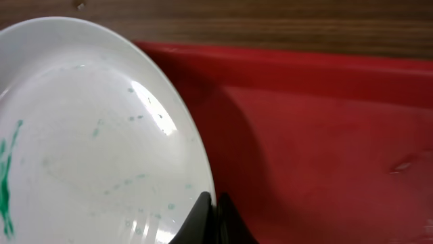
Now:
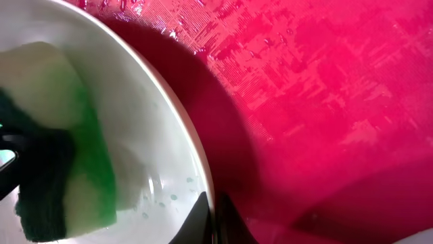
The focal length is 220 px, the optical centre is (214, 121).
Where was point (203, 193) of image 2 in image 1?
on the gripper
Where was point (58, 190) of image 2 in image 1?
out of view
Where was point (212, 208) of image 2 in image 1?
on the gripper
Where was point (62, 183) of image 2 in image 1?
out of view
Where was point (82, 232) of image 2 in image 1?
out of view
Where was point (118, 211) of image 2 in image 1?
out of view
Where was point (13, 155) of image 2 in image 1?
out of view
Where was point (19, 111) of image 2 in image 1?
out of view
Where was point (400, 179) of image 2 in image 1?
out of view
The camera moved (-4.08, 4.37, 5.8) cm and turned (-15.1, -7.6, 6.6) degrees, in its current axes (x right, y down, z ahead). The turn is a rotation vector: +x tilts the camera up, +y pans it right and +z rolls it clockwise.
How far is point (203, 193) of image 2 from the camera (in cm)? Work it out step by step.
Same point in image 1: it moves with the camera, so can't triangulate
Depth by eye ~ 8.8 cm
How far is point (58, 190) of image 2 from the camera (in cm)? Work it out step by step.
Same point in image 1: out of view, so can't triangulate
Depth by eye ~ 10.9 cm
